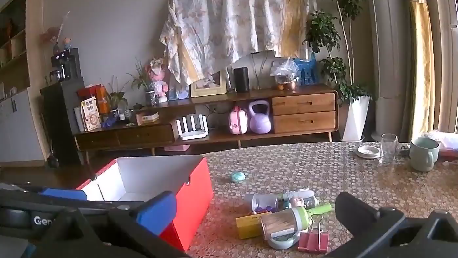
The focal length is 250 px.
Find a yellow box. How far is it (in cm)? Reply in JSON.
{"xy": [248, 226], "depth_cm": 42.4}
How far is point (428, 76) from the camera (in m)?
1.448
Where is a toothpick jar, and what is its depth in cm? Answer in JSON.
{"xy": [284, 224], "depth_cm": 39.1}
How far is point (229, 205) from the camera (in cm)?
54.3
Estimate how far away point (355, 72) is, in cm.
190.8
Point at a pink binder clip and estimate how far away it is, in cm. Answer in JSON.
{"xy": [313, 241], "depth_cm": 38.1}
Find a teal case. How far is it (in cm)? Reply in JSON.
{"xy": [237, 176], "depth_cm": 64.0}
